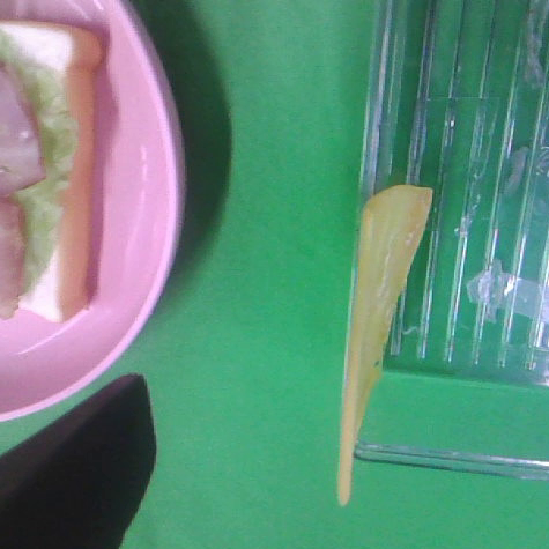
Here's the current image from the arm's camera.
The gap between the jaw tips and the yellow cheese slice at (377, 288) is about 6.7 centimetres.
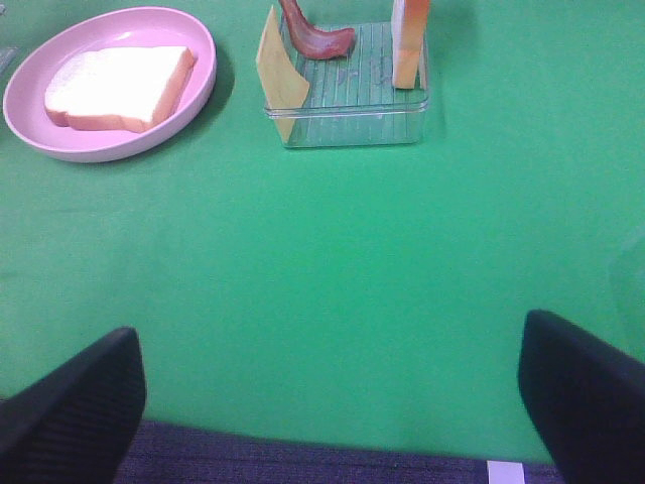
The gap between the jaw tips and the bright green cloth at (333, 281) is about 24.9 centimetres.
